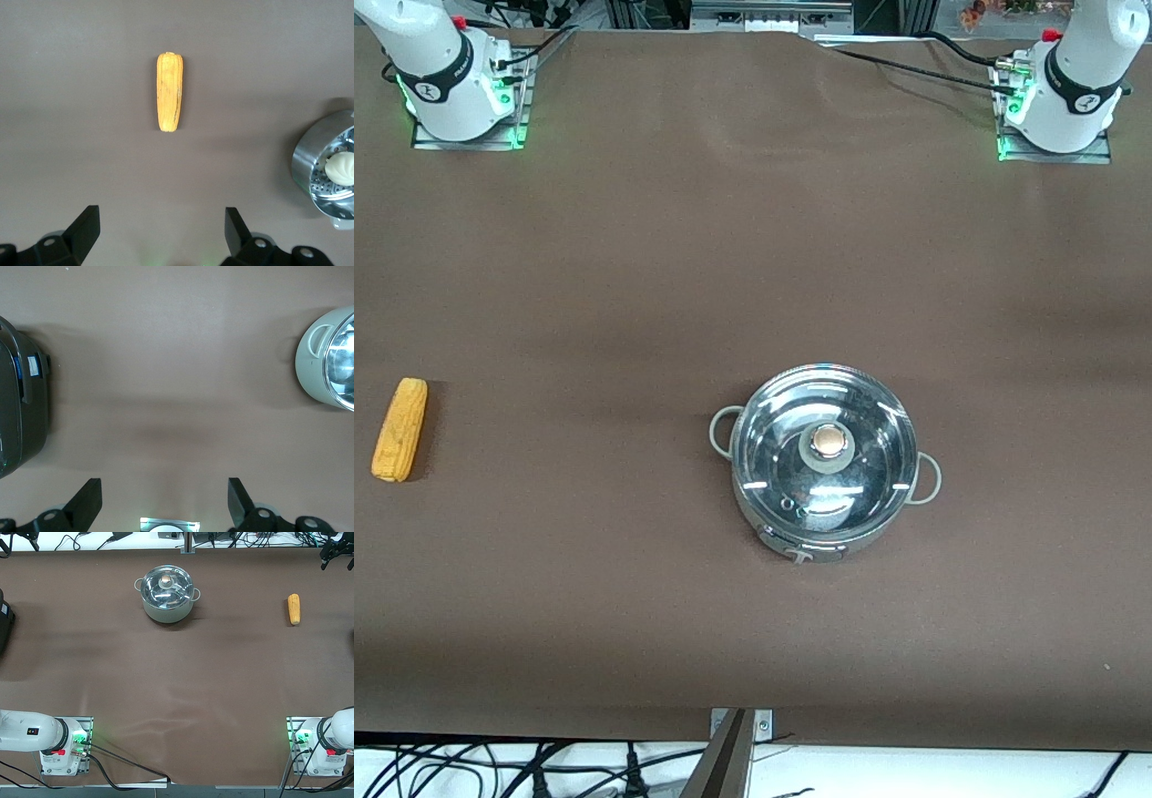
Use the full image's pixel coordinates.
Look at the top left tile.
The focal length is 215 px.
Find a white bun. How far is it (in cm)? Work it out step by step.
Position in the image: (343, 167)
Endpoints: (339, 152), (339, 184)
Size in pixels = 184 − 152 = 32 px
Real size ≈ 7.4 cm
Depth = focal length × real size / size in pixels = 215 × 7.4 / 32 = 49.7 cm
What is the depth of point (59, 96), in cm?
45.1
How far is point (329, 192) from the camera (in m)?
0.543
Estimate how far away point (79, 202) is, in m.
0.543
